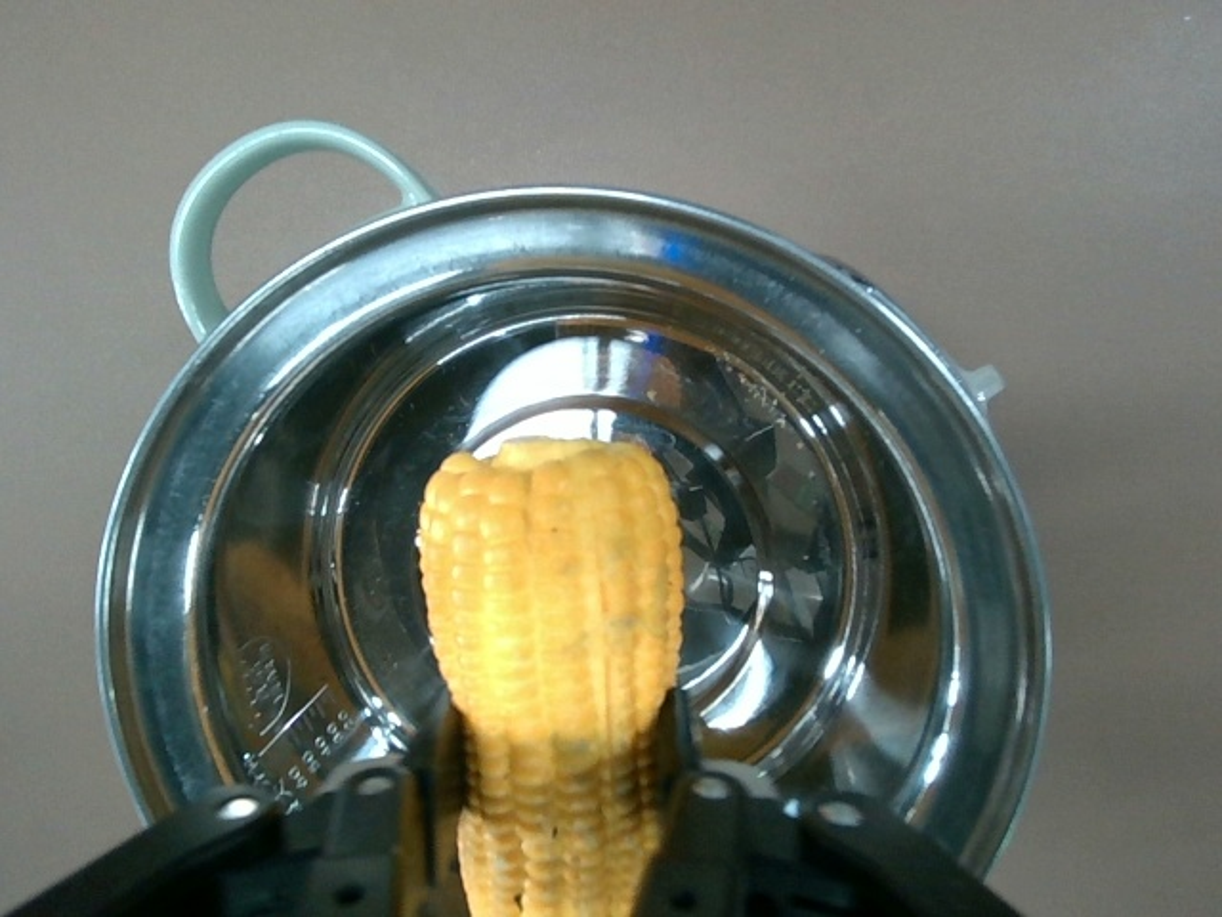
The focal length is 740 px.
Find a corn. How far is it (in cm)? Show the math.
Position in the image: (548, 539)
Opposite edges: (448, 683), (675, 672)
Span in the image = √((675 - 448)² + (683 - 672)²) = 227 px
Real span ≈ 4.4 cm
Depth = focal length × real span / span in the image = 740 × 4.4 / 227 = 14.3 cm
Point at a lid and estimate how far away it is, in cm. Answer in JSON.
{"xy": [867, 619], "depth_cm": 20.6}
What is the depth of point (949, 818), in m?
0.19
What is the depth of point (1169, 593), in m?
0.30
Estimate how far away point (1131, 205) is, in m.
0.28
